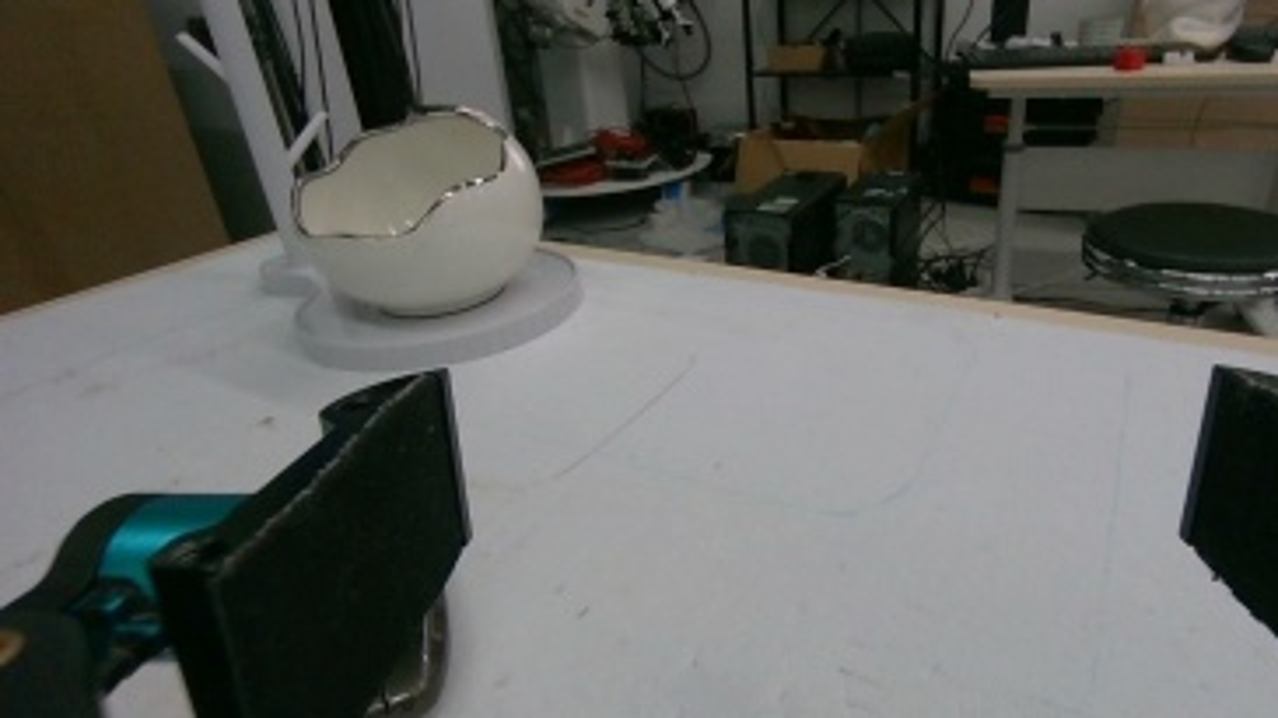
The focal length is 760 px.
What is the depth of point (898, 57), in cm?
288.2
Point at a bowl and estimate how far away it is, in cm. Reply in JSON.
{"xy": [418, 225], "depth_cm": 38.9}
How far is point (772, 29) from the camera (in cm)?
340.2
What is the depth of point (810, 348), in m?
0.397
